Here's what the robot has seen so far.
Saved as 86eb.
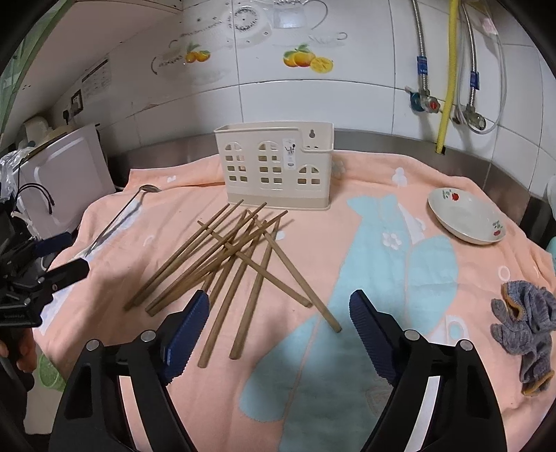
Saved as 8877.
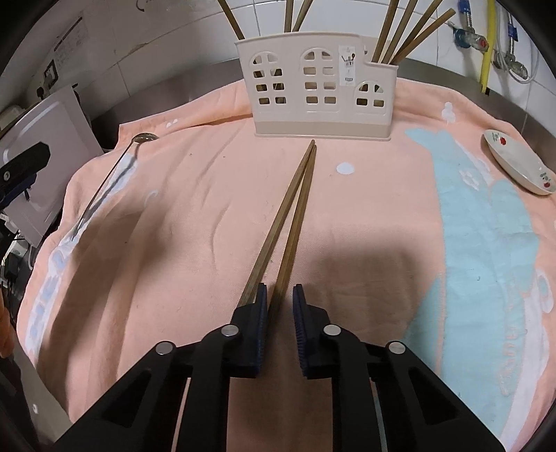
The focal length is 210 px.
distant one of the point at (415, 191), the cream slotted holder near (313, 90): cream slotted holder near (313, 90)
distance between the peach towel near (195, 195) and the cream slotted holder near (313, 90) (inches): 7.2
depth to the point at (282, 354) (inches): 4.3
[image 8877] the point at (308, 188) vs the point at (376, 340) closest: point at (376, 340)
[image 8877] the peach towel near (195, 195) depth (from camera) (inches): 8.3
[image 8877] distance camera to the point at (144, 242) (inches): 7.0
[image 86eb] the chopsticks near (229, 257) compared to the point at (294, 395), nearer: point at (294, 395)
